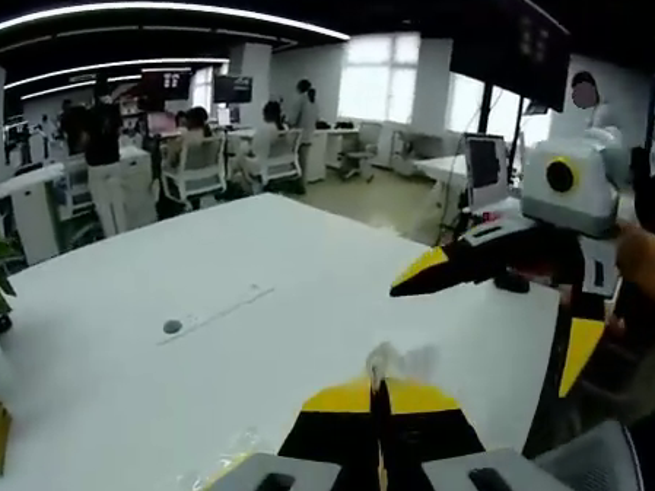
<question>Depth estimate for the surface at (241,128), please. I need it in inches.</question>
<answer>145.7 inches</answer>
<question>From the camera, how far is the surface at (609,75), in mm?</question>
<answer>2402 millimetres</answer>
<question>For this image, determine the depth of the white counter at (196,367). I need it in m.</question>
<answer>0.456 metres</answer>
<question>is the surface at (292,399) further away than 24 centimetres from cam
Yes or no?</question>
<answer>yes</answer>
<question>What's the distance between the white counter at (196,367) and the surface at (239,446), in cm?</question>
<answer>16.8 centimetres</answer>
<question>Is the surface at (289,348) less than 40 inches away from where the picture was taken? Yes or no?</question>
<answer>yes</answer>
